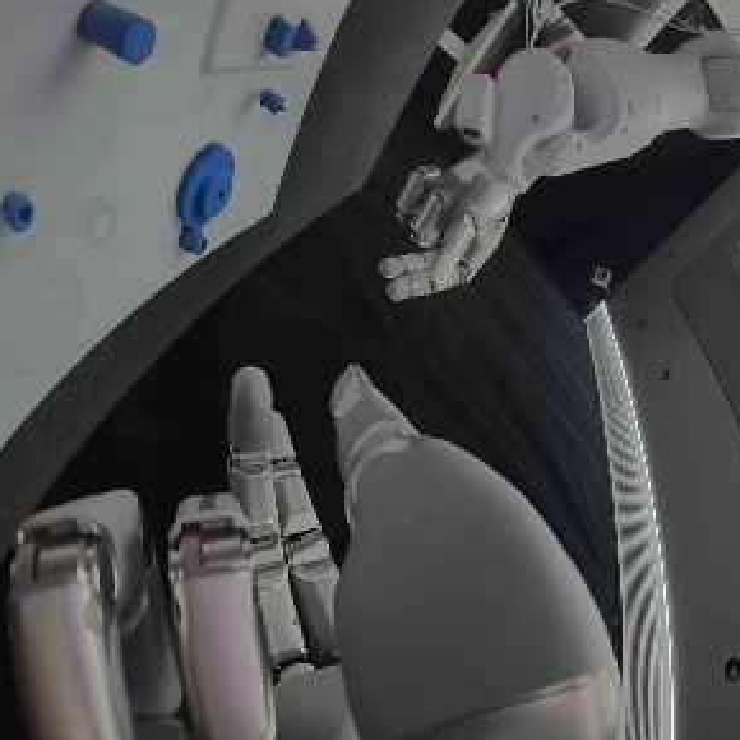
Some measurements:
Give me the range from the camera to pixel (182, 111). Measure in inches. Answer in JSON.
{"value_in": 7.6}
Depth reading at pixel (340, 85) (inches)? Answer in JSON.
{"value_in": 16.0}
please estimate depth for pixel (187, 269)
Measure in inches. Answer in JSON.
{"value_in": 13.6}
